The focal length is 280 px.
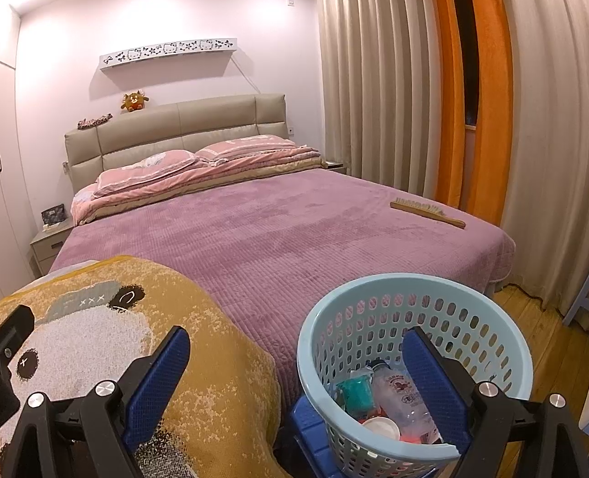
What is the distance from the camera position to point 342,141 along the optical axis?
2478 millimetres

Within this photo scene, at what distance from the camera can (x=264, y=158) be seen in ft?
5.918

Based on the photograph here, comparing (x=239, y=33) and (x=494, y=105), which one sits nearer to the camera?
(x=494, y=105)

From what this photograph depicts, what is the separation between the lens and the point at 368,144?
2.181 m

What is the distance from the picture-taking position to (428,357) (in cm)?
8.7

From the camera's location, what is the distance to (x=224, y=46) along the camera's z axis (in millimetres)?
1947

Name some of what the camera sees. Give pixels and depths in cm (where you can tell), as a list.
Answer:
- light blue perforated basket (500, 330): 26.5 cm
- wooden brush (427, 212): 103.1 cm
- clear plastic bottle (399, 398)
- white round lid (381, 426): 24.5 cm
- blue plastic stool (322, 443)

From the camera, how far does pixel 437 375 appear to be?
0.078 m

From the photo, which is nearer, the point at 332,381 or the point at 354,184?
the point at 332,381

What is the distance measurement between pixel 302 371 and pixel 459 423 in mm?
192

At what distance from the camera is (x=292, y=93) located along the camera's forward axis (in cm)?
247.8

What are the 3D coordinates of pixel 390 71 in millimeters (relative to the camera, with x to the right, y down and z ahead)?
(702, -1267, 1750)

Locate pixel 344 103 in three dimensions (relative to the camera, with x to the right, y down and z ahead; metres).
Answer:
(0.444, -1.227, 2.291)

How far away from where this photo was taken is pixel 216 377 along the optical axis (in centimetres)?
21.1

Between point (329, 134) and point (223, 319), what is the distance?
266.5cm

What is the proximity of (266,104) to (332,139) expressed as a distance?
74.8 centimetres

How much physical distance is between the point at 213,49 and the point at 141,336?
2445 mm
